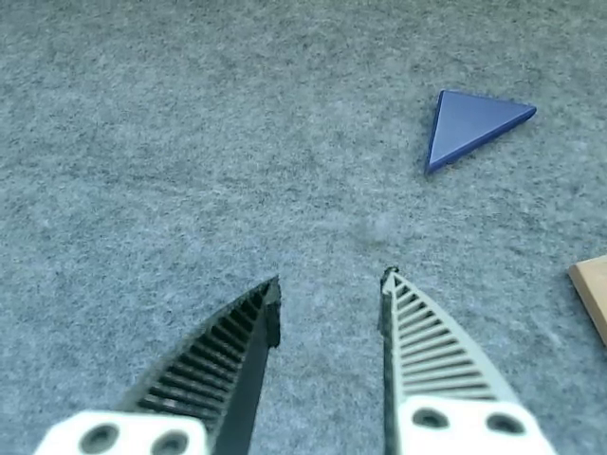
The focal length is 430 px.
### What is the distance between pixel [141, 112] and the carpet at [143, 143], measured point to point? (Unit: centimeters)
2.2 cm

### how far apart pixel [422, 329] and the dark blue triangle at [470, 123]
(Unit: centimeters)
14.9 cm

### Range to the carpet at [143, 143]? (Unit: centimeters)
23.5 cm

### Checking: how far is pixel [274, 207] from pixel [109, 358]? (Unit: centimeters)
10.1 cm

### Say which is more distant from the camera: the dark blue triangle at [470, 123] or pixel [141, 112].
Pixel [141, 112]

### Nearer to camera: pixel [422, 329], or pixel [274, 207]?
Pixel [422, 329]

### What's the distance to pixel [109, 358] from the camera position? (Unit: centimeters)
18.9 cm

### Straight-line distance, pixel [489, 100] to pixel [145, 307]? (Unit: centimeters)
19.5 cm

